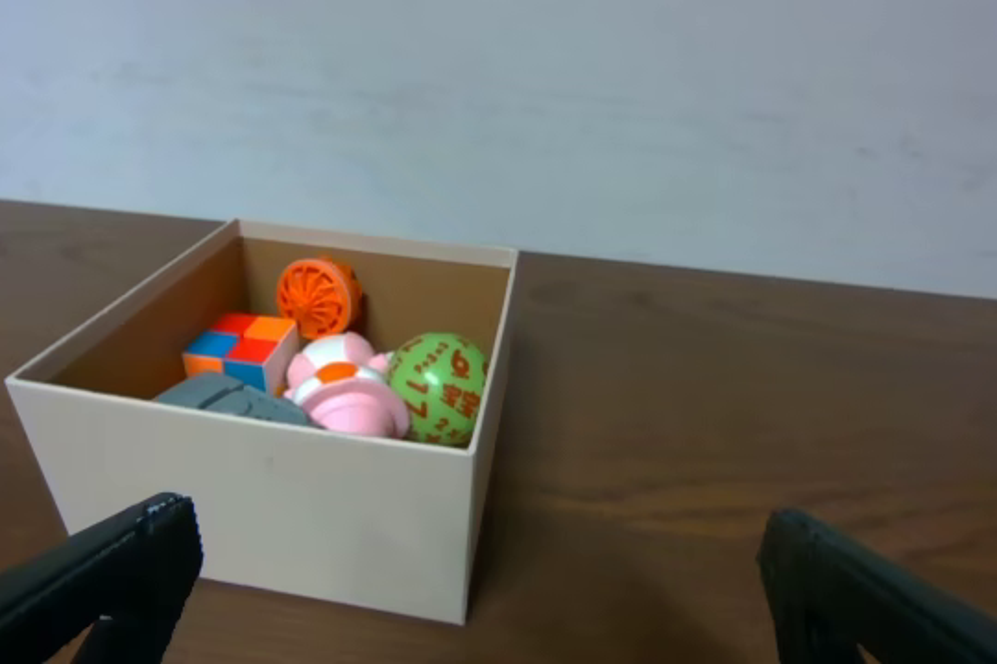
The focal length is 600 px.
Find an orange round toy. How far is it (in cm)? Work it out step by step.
Position in the image: (318, 292)
Endpoints: (277, 297), (360, 297)
Size in pixels = 360 - 277 = 83 px
Real size ~ 5.2 cm
Distance = focal length * real size / size in pixels = 600 * 5.2 / 83 = 37.6 cm
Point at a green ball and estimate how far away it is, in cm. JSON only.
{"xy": [436, 362], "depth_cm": 32.4}
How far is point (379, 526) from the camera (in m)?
0.233
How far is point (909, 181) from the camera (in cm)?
52.4
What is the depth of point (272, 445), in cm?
22.0
